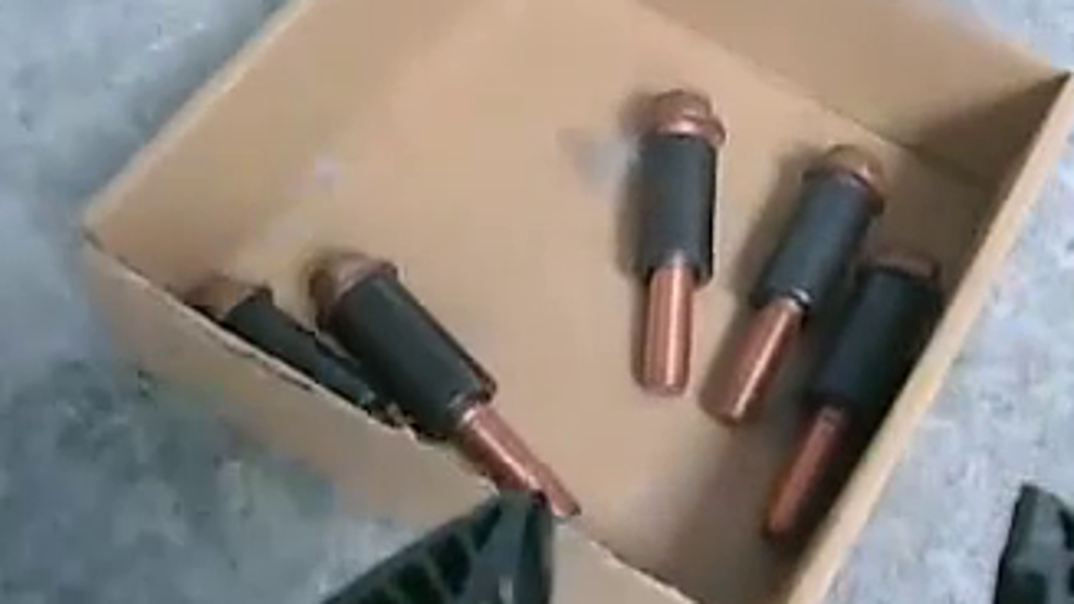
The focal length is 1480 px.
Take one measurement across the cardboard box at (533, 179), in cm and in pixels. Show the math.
Real span: about 15.7 cm
Edges: (269, 22), (921, 410)
Apparent span = sqrt((921 - 269)^2 + (410 - 22)^2) = 759 px
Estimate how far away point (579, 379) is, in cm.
33.3
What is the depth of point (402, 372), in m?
0.309
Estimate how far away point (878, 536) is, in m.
0.322
